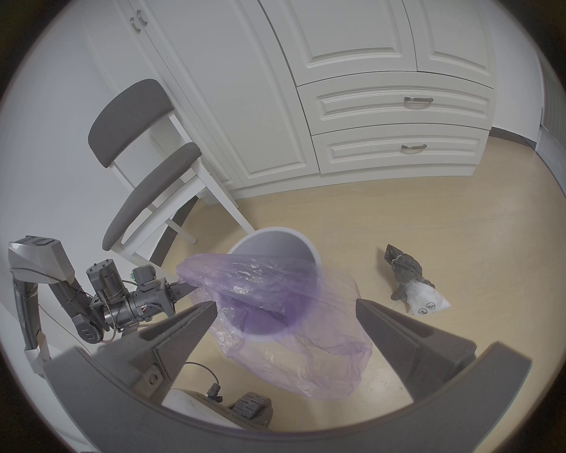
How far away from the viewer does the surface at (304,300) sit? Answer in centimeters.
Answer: Somewhere near 21.4 centimeters.
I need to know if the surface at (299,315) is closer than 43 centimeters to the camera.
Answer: yes
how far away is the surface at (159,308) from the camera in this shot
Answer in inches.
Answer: Roughly 8.1 inches.
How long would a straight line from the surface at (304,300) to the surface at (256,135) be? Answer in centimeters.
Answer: It's about 59.8 centimeters.
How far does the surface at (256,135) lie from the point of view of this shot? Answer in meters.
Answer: About 0.549 meters from the camera.
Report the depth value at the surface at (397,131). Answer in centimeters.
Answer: The depth is 40.9 centimeters.
